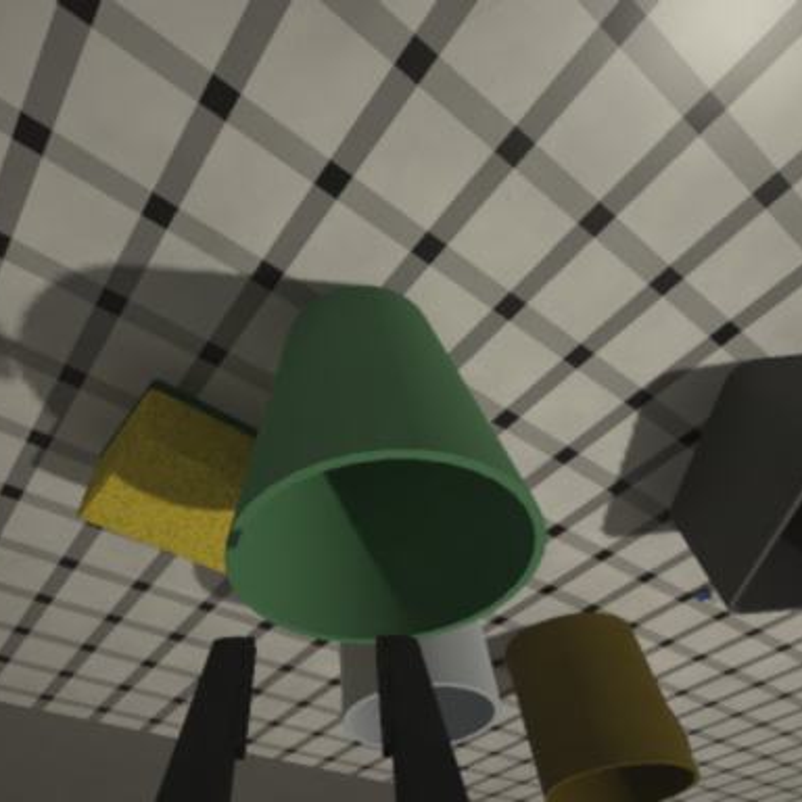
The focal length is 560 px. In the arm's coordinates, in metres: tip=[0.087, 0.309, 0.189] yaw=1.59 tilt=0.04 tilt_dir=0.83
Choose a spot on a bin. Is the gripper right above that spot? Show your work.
Bin: at (769, 475)
Where the gripper would land: (312, 324)
Error right in the image ~ 0.190 m
Error up in the image ~ -0.053 m
Image right, in the arm's axes = (cos(yaw), sin(yaw)) = (cos(1.59), sin(1.59)) = (-0.019, 1.000)
Image up, in the arm's axes = (-sin(yaw), cos(yaw)) = (-1.000, -0.019)
Move = error right * image right + error up * image up = 0.190 * (-0.019, 1.000) + (-0.053) * (-1.000, -0.019) = (0.049, 0.191) m
Target = tip + move = (0.087, 0.309) + (0.049, 0.191) = (0.136, 0.500) m
Distance to move = sqrt(0.049**2 + 0.191**2) = 0.197 m
Lined up (within 0.02 m)? 0.197 >= 0.02, so no
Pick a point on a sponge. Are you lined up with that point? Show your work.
Sponge: at (172, 475)
Where the gripper would land: (312, 324)
Error right in the image ~ -0.058 m
Error up in the image ~ -0.048 m
Image right, in the arm's axes = (cos(yaw), sin(yaw)) = (cos(1.59), sin(1.59)) = (-0.019, 1.000)
Image up, in the arm's axes = (-sin(yaw), cos(yaw)) = (-1.000, -0.019)
Move = error right * image right + error up * image up = -0.058 * (-0.019, 1.000) + (-0.048) * (-1.000, -0.019) = (0.049, -0.057) m
Target = tip + move = (0.087, 0.309) + (0.049, -0.057) = (0.136, 0.252) m
Distance to move = sqrt(0.049**2 + (-0.057)**2) = 0.075 m
Lined up (within 0.02 m)? 0.075 >= 0.02, so no
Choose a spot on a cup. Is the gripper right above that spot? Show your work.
Cup: at (379, 514)
Where the gripper would land: (312, 324)
Error right in the image ~ 0.024 m
Error up in the image ~ -0.051 m
Image right, in the arm's axes = (cos(yaw), sin(yaw)) = (cos(1.59), sin(1.59)) = (-0.019, 1.000)
Image up, in the arm's axes = (-sin(yaw), cos(yaw)) = (-1.000, -0.019)
Move = error right * image right + error up * image up = 0.024 * (-0.019, 1.000) + (-0.051) * (-1.000, -0.019) = (0.051, 0.025) m
Target = tip + move = (0.087, 0.309) + (0.051, 0.025) = (0.138, 0.334) m
Distance to move = sqrt(0.051**2 + 0.025**2) = 0.057 m
Lined up (within 0.02 m)? 0.057 >= 0.02, so no
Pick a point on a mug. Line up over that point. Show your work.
Mug: at (596, 713)
Where the gripper would land: (312, 324)
Error right in the image ~ 0.163 m
Error up in the image ~ -0.236 m
Image right, in the arm's axes = (cos(yaw), sin(yaw)) = (cos(1.59), sin(1.59)) = (-0.019, 1.000)
Image up, in the arm's axes = (-sin(yaw), cos(yaw)) = (-1.000, -0.019)
Move = error right * image right + error up * image up = 0.163 * (-0.019, 1.000) + (-0.236) * (-1.000, -0.019) = (0.233, 0.167) m
Target = tip + move = (0.087, 0.309) + (0.233, 0.167) = (0.320, 0.476) m
Distance to move = sqrt(0.233**2 + 0.167**2) = 0.287 m
Lined up to begin with (within 0.02 m)? 0.287 >= 0.02, so no
